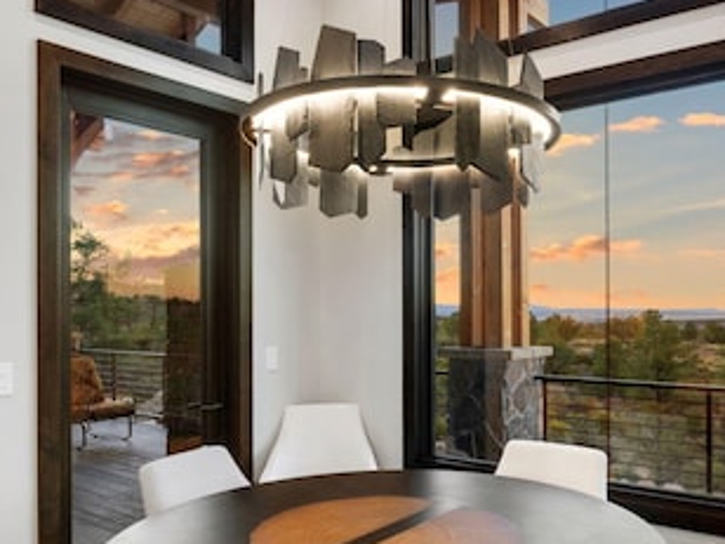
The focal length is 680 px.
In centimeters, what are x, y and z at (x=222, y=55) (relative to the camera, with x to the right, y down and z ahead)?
(-71, -113, 373)

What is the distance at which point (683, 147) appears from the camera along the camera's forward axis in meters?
2.88

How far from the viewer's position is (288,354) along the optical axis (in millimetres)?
3909

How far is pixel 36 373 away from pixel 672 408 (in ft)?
8.72

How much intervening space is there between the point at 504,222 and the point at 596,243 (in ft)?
1.91

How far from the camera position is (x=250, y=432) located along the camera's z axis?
143 inches

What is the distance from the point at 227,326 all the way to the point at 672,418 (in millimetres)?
2255

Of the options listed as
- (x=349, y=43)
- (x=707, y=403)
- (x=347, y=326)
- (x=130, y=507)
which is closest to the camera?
(x=349, y=43)

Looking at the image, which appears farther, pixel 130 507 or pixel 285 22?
pixel 285 22

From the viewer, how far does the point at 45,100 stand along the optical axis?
9.64 feet

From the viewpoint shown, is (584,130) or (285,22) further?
(285,22)

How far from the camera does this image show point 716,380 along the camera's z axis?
2.75 metres

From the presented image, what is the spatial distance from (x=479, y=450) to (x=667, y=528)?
111 centimetres

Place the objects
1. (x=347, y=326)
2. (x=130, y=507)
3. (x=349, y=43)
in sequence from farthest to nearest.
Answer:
(x=347, y=326) > (x=130, y=507) > (x=349, y=43)

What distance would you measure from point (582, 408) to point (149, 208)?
2.30 meters

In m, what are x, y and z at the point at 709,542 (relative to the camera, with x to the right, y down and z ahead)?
(1.39, 1.08, 2.55)

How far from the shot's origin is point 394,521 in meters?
1.92

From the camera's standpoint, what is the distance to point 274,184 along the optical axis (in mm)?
2246

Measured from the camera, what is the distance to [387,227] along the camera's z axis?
373 centimetres

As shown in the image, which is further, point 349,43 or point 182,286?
point 182,286

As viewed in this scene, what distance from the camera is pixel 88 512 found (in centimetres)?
315

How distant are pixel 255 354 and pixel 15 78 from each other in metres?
1.66

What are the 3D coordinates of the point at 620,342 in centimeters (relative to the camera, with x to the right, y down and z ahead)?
(120, 33, 303)
